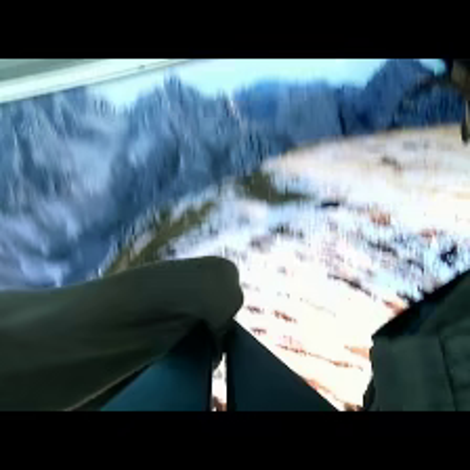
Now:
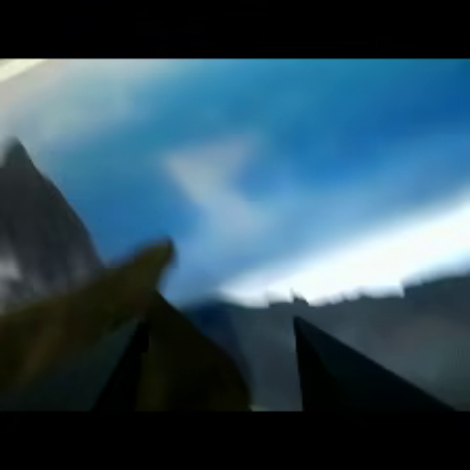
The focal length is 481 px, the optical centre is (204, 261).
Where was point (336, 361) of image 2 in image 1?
on the gripper
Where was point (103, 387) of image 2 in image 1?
on the gripper
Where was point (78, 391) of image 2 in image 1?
on the gripper
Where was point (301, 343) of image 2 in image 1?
on the gripper
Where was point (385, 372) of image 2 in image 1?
on the gripper
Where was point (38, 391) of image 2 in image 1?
on the gripper
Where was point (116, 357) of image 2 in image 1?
on the gripper
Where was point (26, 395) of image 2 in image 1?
on the gripper
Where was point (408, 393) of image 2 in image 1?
on the gripper
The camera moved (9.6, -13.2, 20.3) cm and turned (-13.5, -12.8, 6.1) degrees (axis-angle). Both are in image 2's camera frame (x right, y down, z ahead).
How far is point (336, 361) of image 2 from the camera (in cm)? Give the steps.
In image 1: it moves with the camera, so can't triangulate
Estimated depth ≈ 14.7 cm
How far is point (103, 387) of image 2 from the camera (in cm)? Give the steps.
In image 1: it moves with the camera, so can't triangulate
Estimated depth ≈ 14.6 cm
